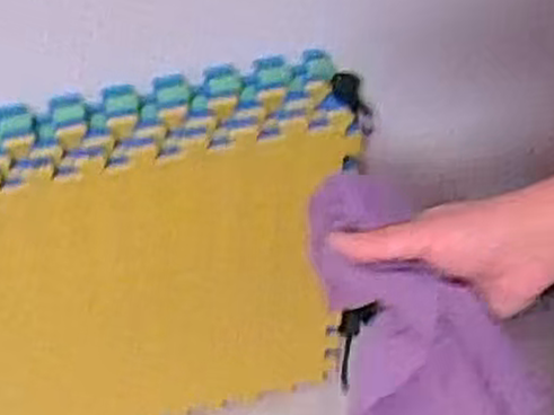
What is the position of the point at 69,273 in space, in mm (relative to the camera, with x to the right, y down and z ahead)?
(-268, 85, 1092)

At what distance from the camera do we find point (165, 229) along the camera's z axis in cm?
108.6

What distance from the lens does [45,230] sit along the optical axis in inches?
40.09

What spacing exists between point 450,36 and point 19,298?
2.071 ft

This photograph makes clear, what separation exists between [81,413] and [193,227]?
1.303ft

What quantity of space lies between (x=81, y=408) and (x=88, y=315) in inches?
7.90

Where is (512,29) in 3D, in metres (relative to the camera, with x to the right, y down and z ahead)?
(0.284, -0.215, 1.064)

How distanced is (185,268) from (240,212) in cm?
12.6

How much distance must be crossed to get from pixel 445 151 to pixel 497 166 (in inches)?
3.79

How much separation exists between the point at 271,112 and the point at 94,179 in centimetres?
21.9

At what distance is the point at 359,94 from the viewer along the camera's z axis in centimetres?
111.9

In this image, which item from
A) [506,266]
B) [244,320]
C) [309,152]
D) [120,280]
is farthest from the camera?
[244,320]

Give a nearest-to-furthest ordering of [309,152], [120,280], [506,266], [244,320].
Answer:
[506,266] < [309,152] < [120,280] < [244,320]

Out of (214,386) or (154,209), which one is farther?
(214,386)

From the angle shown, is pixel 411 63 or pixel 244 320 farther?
pixel 244 320

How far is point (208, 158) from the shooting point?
994 mm

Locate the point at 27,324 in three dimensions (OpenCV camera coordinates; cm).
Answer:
(-33.6, 15.7, 113.4)

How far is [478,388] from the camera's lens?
501mm

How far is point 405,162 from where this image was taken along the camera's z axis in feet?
4.413

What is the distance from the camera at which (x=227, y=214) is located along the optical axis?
109.1 cm

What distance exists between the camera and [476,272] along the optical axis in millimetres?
515

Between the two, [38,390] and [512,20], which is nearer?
[512,20]

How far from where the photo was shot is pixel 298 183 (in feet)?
3.530
